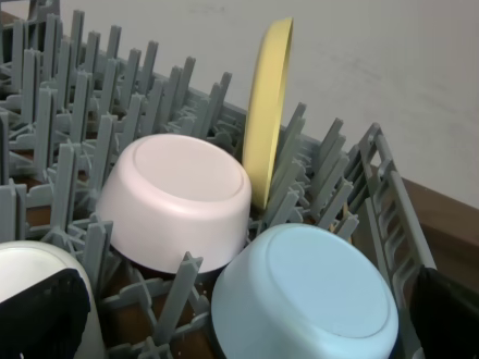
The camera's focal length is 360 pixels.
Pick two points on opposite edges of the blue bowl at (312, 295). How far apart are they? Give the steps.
True size ≈ 11.1 cm
Edges: (213, 291), (390, 291)
Size in the image = 390 - 213 = 177 px
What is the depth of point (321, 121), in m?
0.605
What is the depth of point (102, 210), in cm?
24.6
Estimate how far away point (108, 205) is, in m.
0.240
